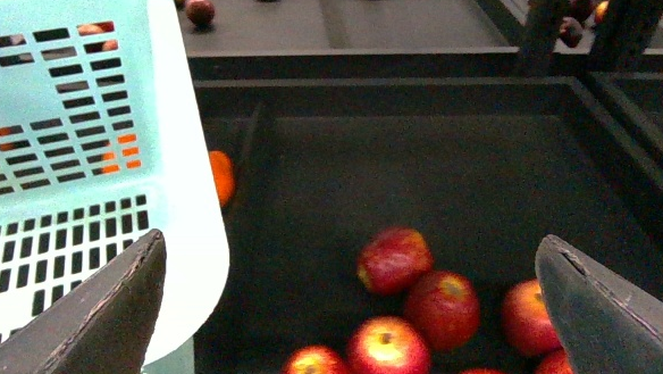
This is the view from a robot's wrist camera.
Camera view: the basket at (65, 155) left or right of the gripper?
left
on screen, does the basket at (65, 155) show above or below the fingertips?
above
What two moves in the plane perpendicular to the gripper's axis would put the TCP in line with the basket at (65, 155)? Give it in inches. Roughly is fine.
left by 9 in / down by 5 in
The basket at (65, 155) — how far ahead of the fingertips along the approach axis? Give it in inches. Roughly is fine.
10 in
